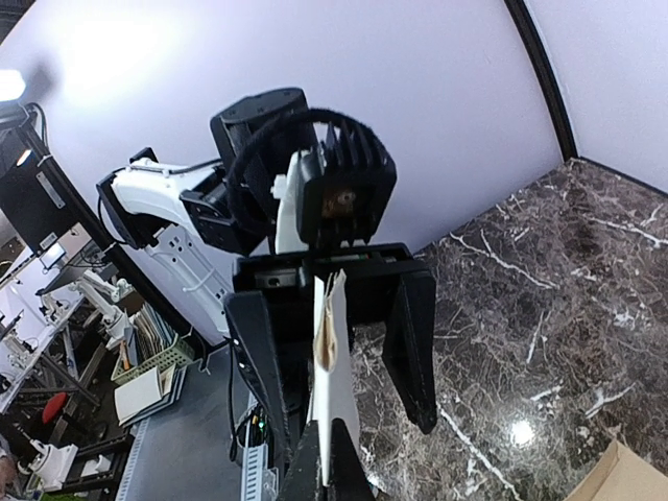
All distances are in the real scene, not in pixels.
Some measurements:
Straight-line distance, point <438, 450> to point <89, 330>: 3884 millimeters.
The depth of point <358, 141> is 127 millimeters.
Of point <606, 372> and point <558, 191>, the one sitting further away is point <558, 191>.
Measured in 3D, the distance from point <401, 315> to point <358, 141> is 95 millimeters.
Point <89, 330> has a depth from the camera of 3168 millimeters.
